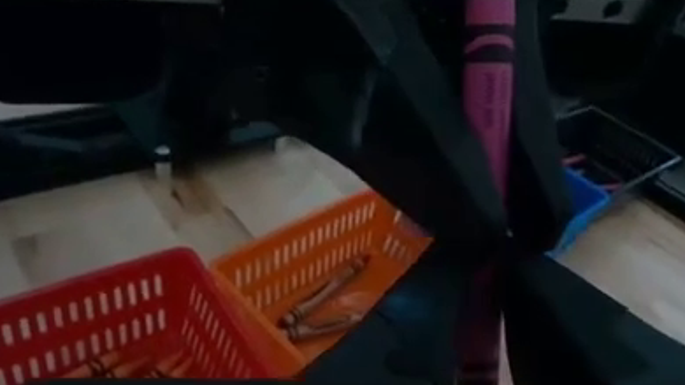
(1) If I'm looking through this camera, how far away is the surface at (208, 343)? I need it in cm. Just the number.
Solution: 32.3
(2) please estimate depth for the surface at (684, 146)
I need it in cm. Just the number.
Solution: 237.4
(3) How far is the surface at (487, 188) from the surface at (487, 329)? I need it in cm. Just the number.
Solution: 2.6
(4) Camera-to-surface at (482, 266) range? I need it in cm. Just the number.
Solution: 9.4
